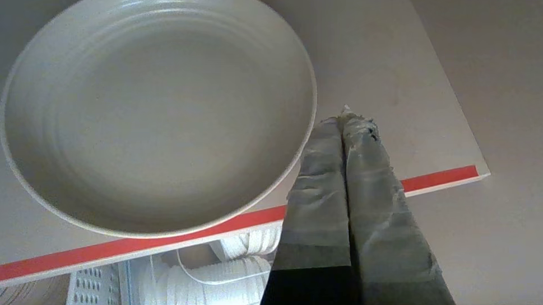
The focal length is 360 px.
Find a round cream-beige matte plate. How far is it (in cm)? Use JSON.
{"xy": [157, 109], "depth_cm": 26.0}
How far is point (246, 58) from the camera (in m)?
0.287
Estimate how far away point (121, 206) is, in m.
0.223
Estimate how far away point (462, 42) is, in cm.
27.7
